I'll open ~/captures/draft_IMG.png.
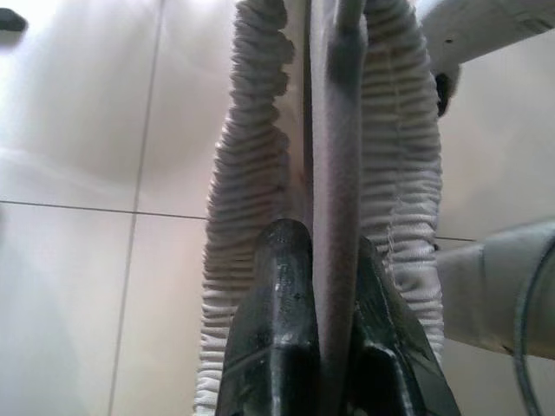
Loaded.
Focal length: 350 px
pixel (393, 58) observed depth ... 11.6 cm
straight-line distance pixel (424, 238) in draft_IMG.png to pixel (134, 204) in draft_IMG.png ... 79.1 cm
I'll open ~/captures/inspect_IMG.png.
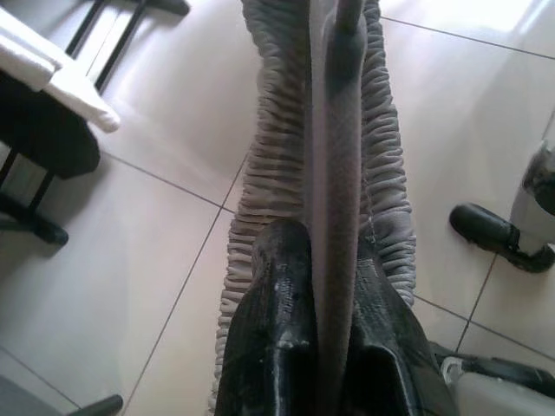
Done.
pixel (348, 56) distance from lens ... 5.8 cm
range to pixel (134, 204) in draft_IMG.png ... 80.7 cm
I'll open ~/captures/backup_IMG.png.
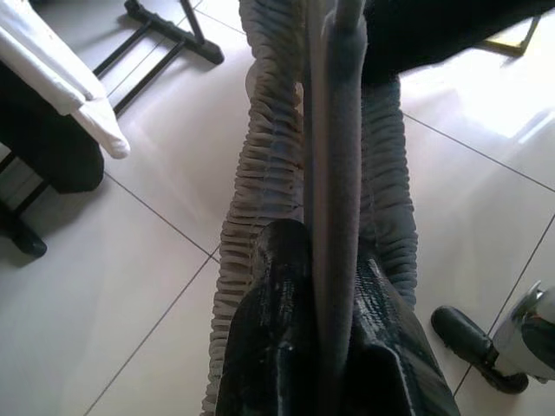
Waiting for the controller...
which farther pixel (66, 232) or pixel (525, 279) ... Pixel (66, 232)
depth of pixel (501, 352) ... 48.8 cm
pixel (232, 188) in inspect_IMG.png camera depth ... 80.7 cm
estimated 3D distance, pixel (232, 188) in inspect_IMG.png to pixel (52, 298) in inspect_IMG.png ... 55.2 cm
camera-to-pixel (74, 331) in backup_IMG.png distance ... 79.9 cm
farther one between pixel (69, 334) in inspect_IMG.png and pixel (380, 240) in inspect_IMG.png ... Pixel (69, 334) in inspect_IMG.png
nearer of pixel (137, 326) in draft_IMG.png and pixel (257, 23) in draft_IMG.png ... Pixel (257, 23) in draft_IMG.png
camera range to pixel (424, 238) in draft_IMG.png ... 11.3 cm
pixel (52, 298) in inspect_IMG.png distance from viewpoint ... 88.3 cm
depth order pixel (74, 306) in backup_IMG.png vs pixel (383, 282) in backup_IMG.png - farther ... Pixel (74, 306) in backup_IMG.png
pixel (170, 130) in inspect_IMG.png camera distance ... 87.6 cm
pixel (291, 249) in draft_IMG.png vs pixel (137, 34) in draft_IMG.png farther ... Pixel (137, 34) in draft_IMG.png
